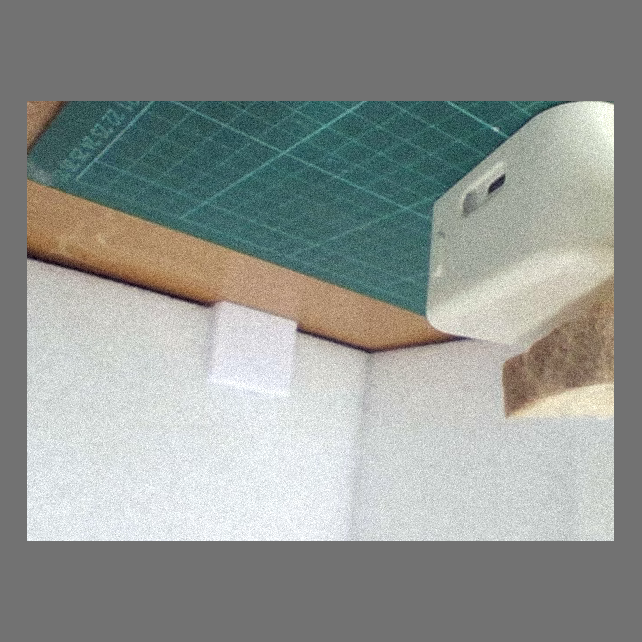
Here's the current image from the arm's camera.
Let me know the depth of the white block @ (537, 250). Around 0.225 meters.
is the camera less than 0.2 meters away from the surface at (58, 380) No
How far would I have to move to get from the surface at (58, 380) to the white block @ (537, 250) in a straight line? About 0.332 meters, straight-line.
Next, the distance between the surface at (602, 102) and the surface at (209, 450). Approximately 0.360 meters.
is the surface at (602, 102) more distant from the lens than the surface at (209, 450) No
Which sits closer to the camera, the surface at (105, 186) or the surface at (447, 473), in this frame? The surface at (105, 186) is the nearer one.
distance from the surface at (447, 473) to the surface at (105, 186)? approx 0.325 meters
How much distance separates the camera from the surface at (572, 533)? Roughly 0.419 meters.
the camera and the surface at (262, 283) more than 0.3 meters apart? Yes
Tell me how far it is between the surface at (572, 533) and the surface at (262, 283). approx 0.259 meters
